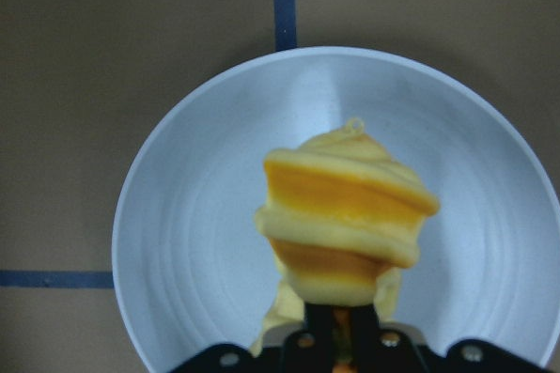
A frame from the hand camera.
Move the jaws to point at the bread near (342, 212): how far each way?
0.1 centimeters to the right, then 4.0 centimeters up
